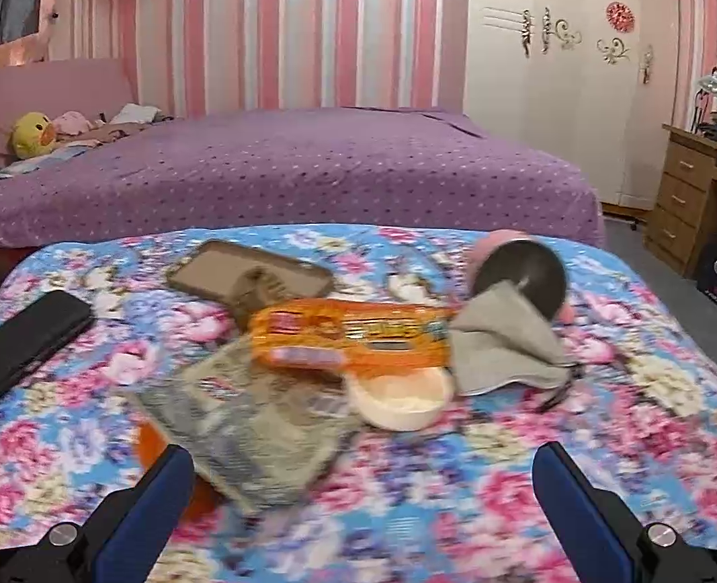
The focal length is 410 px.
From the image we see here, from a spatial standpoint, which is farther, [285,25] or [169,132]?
[285,25]

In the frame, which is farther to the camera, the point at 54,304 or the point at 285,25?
the point at 285,25

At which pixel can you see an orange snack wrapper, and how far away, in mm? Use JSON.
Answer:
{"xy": [355, 335], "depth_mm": 257}

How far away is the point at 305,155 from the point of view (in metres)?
0.973

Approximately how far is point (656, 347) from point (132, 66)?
3250 mm

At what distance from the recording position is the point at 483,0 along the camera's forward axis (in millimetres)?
1804

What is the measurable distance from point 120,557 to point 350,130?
136.8cm

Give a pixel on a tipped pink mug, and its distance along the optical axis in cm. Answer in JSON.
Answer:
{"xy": [519, 275], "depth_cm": 29.3}

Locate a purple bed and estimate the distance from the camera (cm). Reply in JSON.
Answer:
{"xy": [294, 167], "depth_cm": 93.6}

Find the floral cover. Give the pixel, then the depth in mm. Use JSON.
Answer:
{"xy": [361, 544], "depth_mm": 157}

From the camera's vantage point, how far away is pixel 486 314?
10.42 inches

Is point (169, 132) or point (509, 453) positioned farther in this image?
point (169, 132)

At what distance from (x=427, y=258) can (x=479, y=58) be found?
2116 mm

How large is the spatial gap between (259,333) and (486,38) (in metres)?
2.339

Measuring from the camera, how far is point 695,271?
1590mm

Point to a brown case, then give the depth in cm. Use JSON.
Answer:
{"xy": [250, 278], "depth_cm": 28.2}

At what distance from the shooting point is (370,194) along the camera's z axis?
3.097 ft

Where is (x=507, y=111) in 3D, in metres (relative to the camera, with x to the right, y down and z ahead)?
(0.841, -1.043, 2.119)

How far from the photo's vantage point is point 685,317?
1.311 m

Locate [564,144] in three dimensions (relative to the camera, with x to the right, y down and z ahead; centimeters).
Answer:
(123.7, -91.8, 220.3)

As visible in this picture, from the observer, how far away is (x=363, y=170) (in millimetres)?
932

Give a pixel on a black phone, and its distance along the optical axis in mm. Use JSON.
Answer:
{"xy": [19, 352], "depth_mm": 241}

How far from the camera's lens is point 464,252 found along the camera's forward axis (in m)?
0.399
